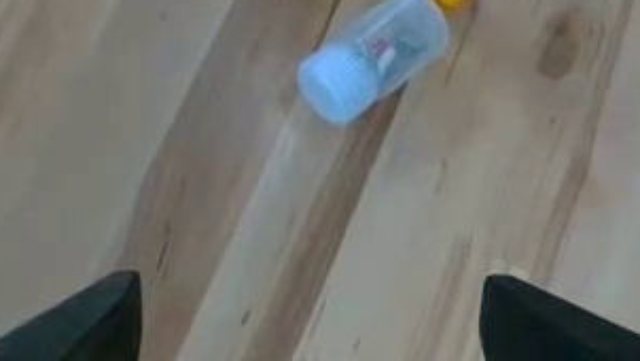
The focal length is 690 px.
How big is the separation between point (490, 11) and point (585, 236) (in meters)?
0.12

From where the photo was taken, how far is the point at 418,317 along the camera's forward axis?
0.31 meters

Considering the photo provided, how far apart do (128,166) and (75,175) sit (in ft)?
0.07

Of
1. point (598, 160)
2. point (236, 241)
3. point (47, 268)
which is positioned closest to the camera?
point (47, 268)

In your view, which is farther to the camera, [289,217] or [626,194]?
[626,194]

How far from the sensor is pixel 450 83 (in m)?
0.33

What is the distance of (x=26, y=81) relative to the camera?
0.27 meters

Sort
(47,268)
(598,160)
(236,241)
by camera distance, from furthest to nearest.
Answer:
(598,160), (236,241), (47,268)

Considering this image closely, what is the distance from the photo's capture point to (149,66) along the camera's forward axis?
290mm

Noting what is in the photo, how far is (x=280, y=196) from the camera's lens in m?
0.30

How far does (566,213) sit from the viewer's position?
33.6 centimetres

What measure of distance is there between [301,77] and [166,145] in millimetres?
65

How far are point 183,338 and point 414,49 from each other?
155mm

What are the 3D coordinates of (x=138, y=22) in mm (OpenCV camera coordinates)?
(-79, -68, 292)

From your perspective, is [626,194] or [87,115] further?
[626,194]

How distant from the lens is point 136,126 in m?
0.28

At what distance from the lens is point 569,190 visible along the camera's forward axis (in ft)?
1.11

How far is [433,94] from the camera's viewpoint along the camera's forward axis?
32.7cm

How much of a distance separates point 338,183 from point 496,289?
0.20m

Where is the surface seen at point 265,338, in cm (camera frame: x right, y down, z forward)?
(-2.3, 6.6, 28.5)

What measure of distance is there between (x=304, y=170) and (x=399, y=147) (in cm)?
4.7

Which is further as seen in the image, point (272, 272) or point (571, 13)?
point (571, 13)

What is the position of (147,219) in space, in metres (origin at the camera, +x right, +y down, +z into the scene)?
(-0.072, 0.016, 0.279)
